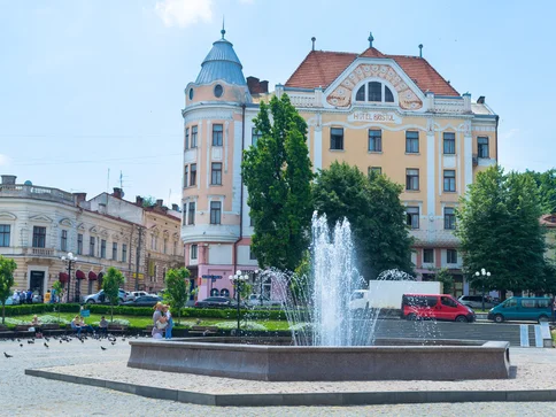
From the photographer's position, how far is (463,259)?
172 feet

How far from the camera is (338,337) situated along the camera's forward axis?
20.9 m

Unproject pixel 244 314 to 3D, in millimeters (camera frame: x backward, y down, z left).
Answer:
(-40718, 5547, 1777)

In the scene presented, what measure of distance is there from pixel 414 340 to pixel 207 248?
35746mm

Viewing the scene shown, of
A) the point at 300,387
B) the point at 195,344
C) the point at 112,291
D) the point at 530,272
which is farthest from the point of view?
the point at 530,272

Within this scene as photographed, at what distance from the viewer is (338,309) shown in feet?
71.8

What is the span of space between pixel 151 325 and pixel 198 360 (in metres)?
19.9

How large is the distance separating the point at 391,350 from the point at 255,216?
107 feet

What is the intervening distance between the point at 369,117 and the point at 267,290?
1433cm

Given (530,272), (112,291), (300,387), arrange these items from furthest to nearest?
(530,272)
(112,291)
(300,387)

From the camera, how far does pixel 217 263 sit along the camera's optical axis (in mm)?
54069

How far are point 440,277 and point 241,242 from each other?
13.8 m

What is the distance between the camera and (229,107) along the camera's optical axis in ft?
179

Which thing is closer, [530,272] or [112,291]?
[112,291]

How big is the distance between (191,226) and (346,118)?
13466mm

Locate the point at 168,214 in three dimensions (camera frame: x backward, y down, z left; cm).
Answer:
(-7995, 59, 1127)

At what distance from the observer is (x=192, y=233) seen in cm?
5484

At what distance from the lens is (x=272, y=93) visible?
56.8 meters

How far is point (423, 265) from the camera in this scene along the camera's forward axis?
55.5 meters

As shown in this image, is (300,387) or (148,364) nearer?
(300,387)

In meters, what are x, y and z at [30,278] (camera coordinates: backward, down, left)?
(-53.85, 4.83, 17.05)

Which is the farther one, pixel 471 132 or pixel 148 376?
pixel 471 132

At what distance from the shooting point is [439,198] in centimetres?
5599
